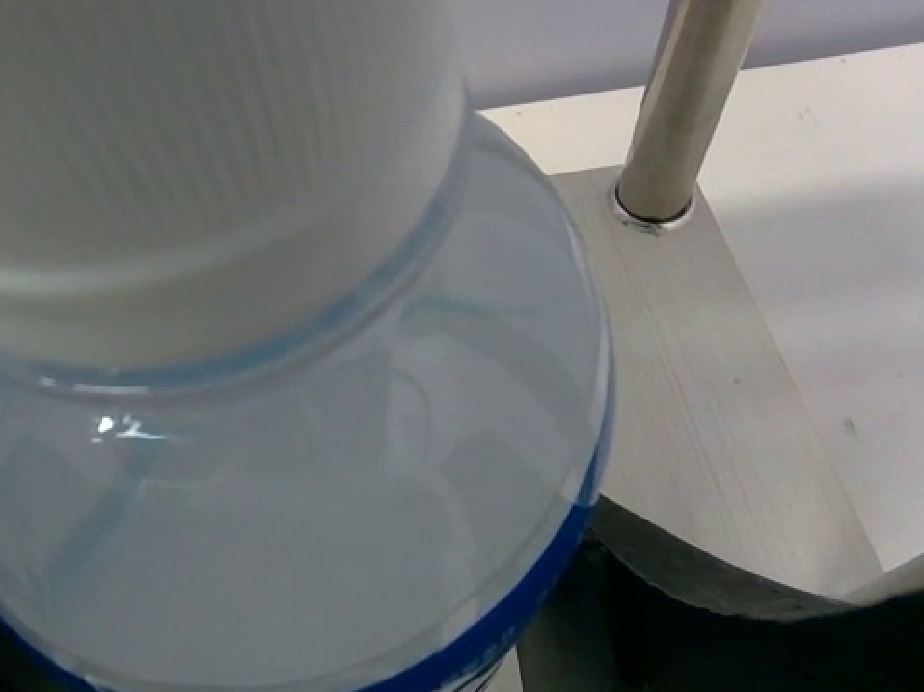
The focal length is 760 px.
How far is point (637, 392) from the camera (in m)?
0.233
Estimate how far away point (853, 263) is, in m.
0.328
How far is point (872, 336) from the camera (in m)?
0.309
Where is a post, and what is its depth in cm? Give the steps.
Location: (712, 51)
Edges: (659, 35), (739, 65)
Span in the image = sqrt((739 - 659)^2 + (65 - 35)^2) = 85 px
Real span: about 2.3 cm
Depth = focal length * real span / span in the image = 760 * 2.3 / 85 = 20.6 cm
